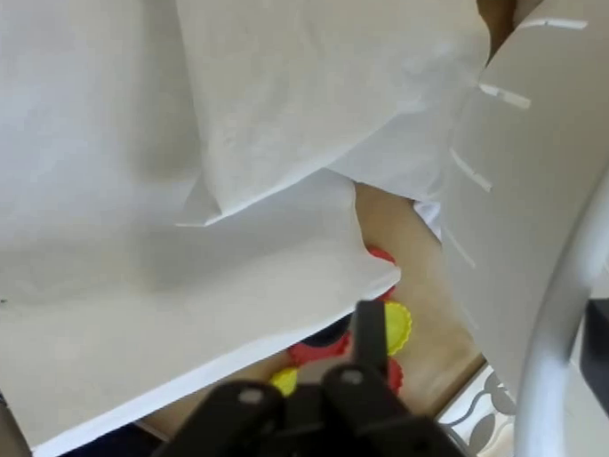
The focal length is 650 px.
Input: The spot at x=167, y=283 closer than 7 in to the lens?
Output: No
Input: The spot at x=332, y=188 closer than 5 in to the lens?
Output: No
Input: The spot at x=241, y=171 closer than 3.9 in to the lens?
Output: No
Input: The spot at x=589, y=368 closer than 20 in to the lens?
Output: Yes
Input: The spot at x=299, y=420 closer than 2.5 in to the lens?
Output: No
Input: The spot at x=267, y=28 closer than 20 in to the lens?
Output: Yes
